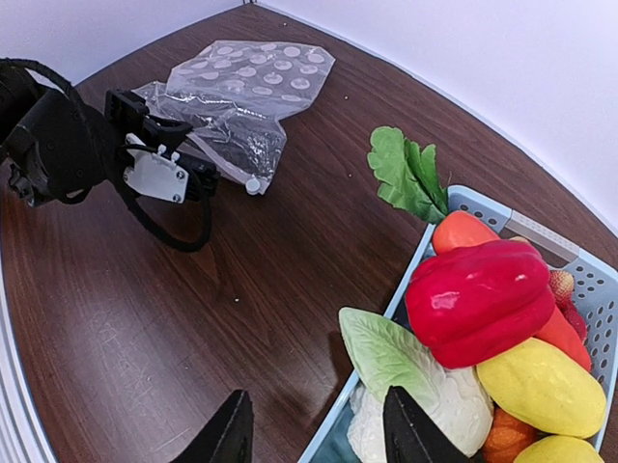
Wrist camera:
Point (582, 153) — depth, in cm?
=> about 34.8 cm
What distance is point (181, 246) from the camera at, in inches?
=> about 13.0 in
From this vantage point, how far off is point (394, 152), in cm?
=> about 25.2 cm
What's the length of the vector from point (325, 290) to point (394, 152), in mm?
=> about 142 mm
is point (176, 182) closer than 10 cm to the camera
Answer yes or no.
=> no
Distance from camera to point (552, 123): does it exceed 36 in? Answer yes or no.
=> no
